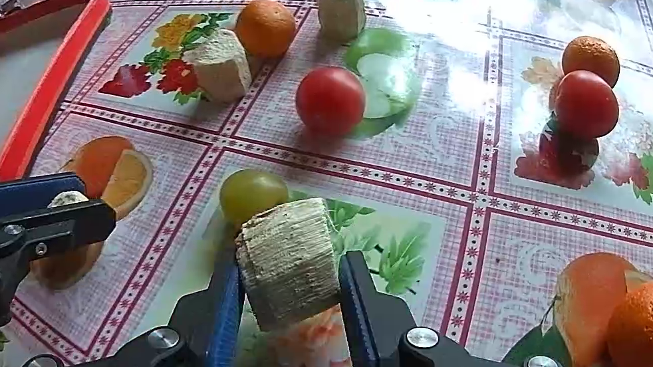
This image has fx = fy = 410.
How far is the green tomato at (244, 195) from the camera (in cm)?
15.9
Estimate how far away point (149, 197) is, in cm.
18.5
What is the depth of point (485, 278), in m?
0.13
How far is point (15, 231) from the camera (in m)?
0.12
